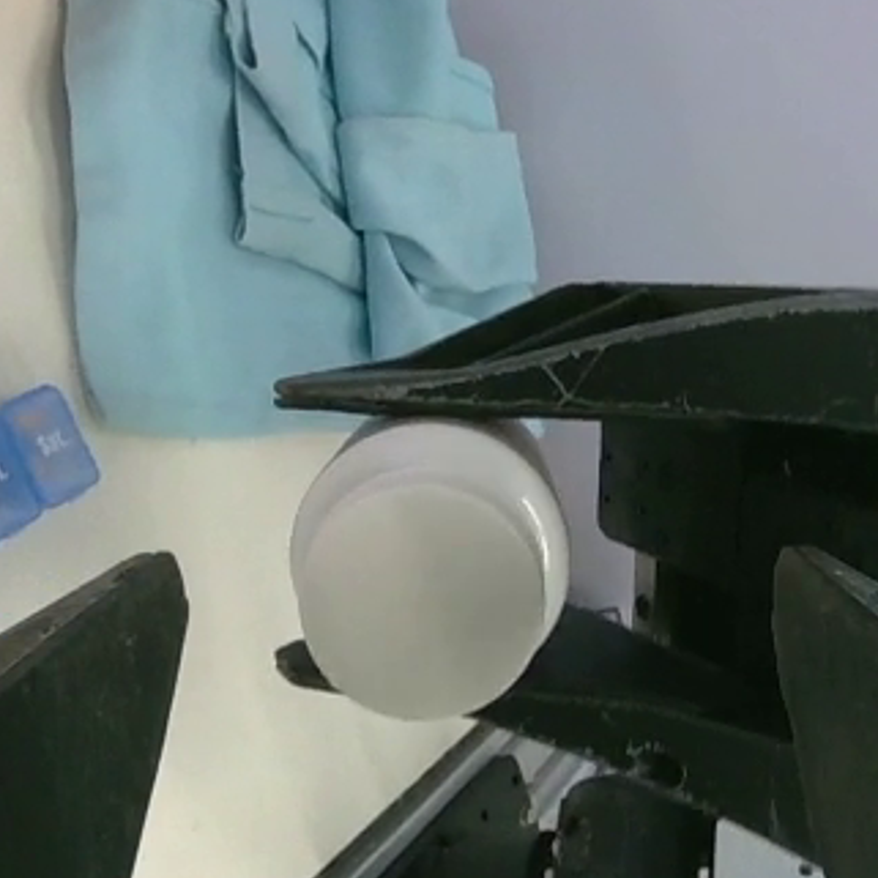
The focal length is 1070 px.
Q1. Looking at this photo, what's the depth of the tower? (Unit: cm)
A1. Tower not visible

